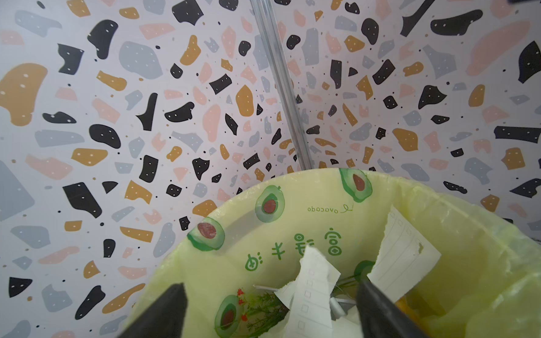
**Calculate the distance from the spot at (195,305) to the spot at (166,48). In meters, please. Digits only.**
0.388

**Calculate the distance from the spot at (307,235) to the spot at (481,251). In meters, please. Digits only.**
0.147

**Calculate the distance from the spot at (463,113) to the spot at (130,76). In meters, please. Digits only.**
0.560

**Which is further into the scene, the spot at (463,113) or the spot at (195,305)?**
spot at (463,113)

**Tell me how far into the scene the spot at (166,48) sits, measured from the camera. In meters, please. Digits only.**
0.375

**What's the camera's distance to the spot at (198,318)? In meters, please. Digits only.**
0.218

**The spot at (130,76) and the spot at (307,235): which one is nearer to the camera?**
spot at (307,235)

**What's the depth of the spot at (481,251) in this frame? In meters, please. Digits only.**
0.125

